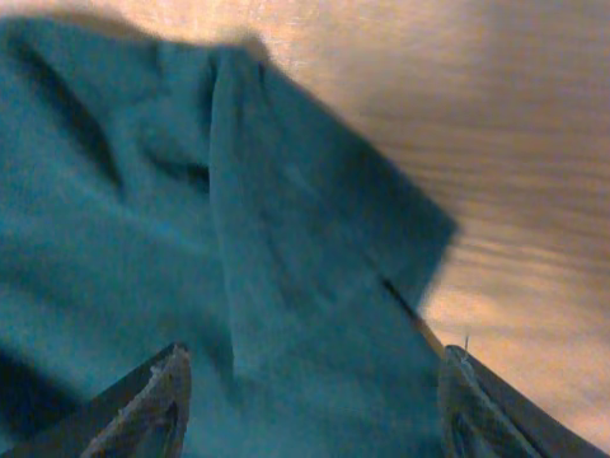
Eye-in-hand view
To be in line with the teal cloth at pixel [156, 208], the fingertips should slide 6.4 centimetres left.
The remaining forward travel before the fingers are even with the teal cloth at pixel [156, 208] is 8.2 centimetres.
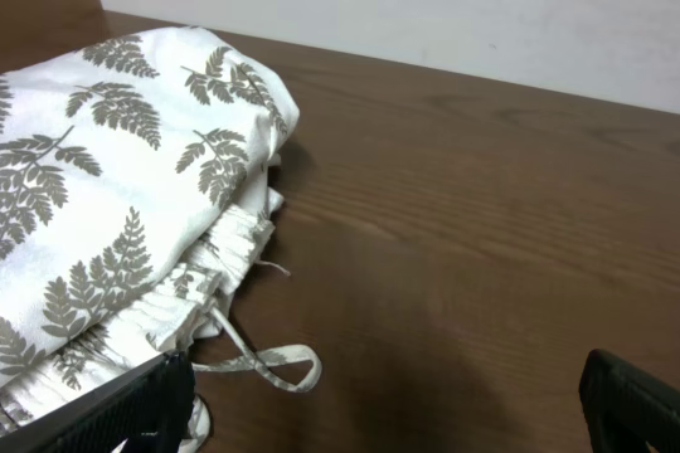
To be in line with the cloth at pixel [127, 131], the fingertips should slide 15.1 centimetres left.
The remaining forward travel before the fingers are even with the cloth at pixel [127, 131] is 17.1 centimetres.
